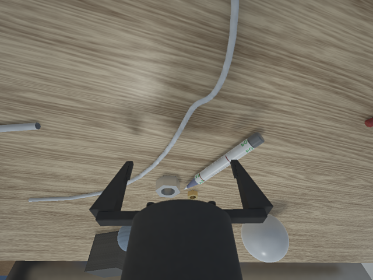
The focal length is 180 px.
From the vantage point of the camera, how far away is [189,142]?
0.559ft

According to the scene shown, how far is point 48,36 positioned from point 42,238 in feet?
1.175

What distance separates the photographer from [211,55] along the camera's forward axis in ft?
0.384

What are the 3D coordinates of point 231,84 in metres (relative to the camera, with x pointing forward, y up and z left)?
(0.132, 0.042, -0.034)

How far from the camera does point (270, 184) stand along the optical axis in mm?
232

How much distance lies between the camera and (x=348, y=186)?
0.247m

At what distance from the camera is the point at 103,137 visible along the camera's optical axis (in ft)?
0.528

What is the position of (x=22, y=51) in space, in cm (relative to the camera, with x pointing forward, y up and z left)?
(10.9, 5.5, 10.2)

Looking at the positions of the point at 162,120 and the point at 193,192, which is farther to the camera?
the point at 193,192

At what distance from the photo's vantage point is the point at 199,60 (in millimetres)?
119

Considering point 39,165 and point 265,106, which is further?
point 39,165

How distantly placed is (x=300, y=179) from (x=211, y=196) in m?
0.117

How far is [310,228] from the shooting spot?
35.4 centimetres

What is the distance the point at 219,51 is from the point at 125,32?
5.9 centimetres

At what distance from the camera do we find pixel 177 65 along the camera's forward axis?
12.0 cm

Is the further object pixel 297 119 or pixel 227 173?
pixel 227 173

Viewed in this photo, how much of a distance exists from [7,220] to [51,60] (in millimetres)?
285
